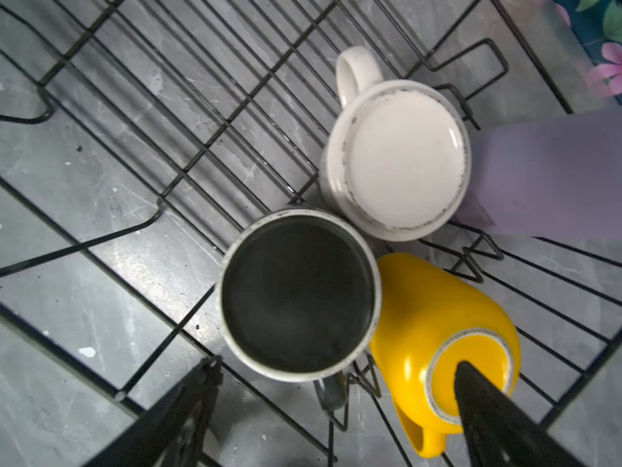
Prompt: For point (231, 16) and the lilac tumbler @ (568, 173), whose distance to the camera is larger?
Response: point (231, 16)

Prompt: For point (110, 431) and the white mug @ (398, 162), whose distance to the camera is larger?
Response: point (110, 431)

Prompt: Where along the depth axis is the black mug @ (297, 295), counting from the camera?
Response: 0.128 m

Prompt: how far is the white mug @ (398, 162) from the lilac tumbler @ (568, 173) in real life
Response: 0.093 m

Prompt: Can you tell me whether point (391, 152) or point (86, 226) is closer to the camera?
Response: point (391, 152)

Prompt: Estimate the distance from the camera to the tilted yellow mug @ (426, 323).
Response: 0.135 m

